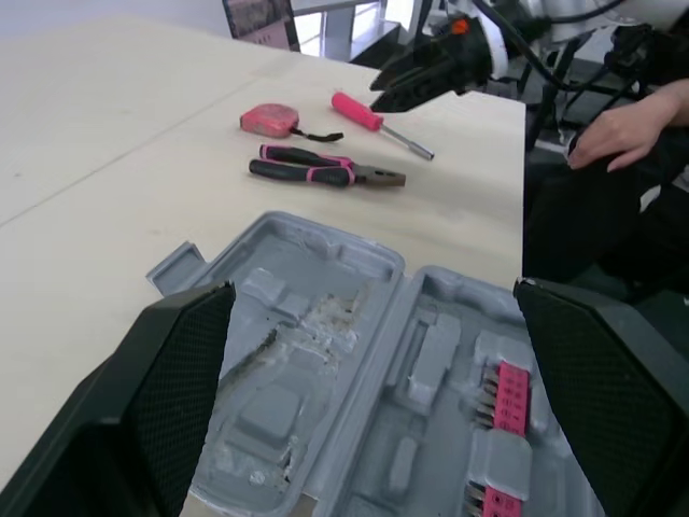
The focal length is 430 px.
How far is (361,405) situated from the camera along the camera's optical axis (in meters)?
0.22

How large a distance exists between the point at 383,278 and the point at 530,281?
0.698 ft

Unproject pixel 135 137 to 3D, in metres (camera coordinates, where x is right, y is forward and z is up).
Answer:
(-0.228, 0.458, 0.131)

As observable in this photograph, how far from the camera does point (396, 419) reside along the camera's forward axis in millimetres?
223

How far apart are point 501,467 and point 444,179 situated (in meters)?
0.32

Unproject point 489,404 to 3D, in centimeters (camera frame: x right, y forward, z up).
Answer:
(8.0, 23.4, -8.1)

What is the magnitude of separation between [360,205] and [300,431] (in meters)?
0.23

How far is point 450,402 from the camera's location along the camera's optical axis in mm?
236

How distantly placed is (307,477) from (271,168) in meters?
0.29

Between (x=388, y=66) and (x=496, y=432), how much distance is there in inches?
13.99

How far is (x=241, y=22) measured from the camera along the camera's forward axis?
3.051 feet

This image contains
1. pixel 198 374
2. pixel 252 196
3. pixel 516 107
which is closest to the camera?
pixel 198 374

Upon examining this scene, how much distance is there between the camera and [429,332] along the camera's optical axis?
263 millimetres

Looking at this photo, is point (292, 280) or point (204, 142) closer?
point (292, 280)

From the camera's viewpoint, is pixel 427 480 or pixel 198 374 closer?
pixel 198 374

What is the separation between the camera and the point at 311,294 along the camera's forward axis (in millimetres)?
290

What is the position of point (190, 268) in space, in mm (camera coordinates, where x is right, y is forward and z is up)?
(-99, 270, -7)

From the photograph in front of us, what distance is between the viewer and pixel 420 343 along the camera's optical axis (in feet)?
0.85

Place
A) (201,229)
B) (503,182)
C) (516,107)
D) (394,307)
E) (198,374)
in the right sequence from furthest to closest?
(516,107) → (503,182) → (201,229) → (394,307) → (198,374)

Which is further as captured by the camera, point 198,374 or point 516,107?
point 516,107

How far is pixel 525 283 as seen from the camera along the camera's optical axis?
0.10m

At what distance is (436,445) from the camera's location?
217 millimetres
